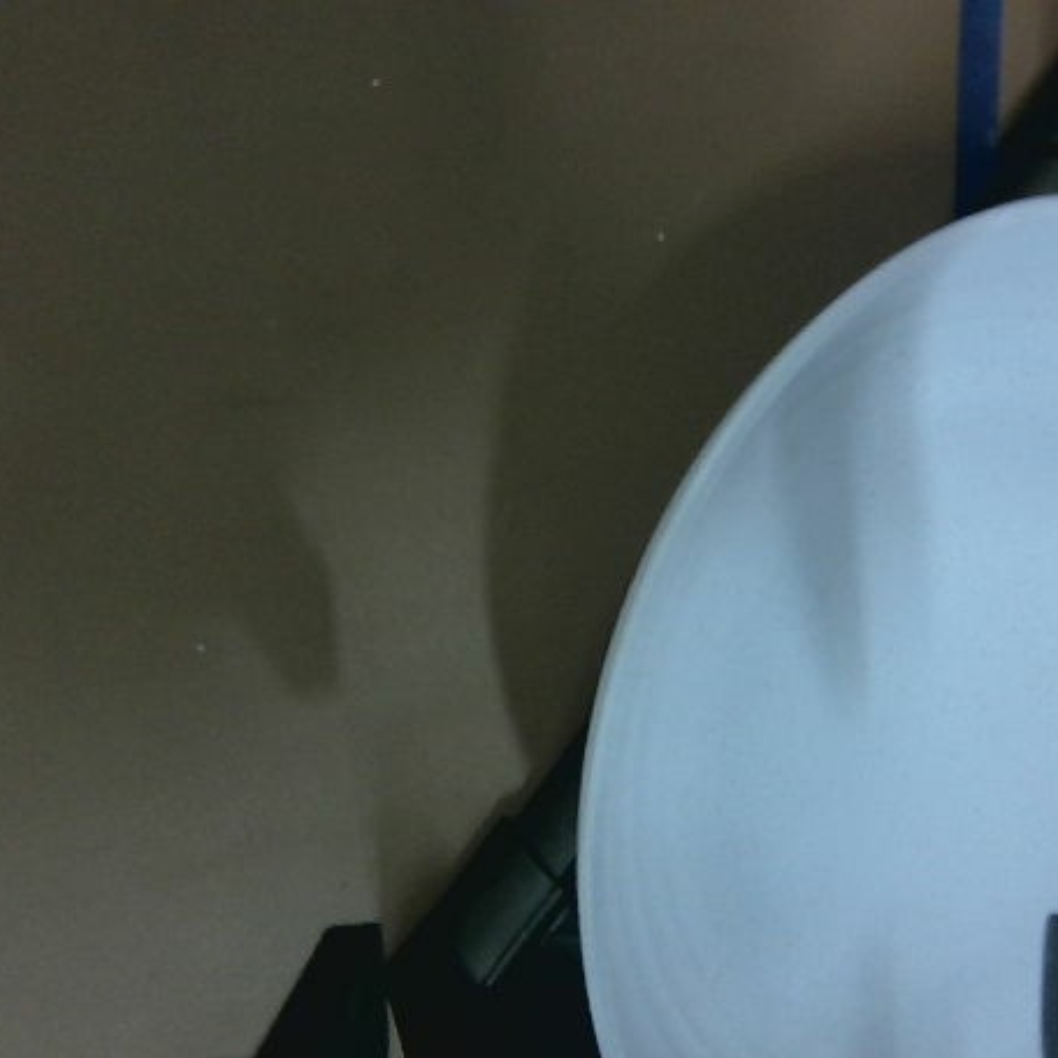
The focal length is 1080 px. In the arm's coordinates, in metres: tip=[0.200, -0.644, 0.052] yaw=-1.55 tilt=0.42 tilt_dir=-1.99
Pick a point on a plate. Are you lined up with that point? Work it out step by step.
Plate: pixel (982, 650)
Going straight down, the gripper lands at: (647, 872)
Offset right in the picture: about 0.083 m
Offset up in the picture: about 0.019 m
Picture right, in the arm's axes = (cos(yaw), sin(yaw)) = (cos(-1.55), sin(-1.55)) = (0.021, -1.000)
Picture up, in the arm's axes = (-sin(yaw), cos(yaw)) = (1.000, 0.021)
Move = offset right * picture right + offset up * picture up = 0.083 * (0.021, -1.000) + 0.019 * (1.000, 0.021) = (0.021, -0.083) m
New position = tip + move = (0.200, -0.644) + (0.021, -0.083) = (0.221, -0.727) m
Distance to move = sqrt(0.021^2 + (-0.083)^2) = 0.086 m
Lined up (within 0.02 m)? 0.086 >= 0.02, so no
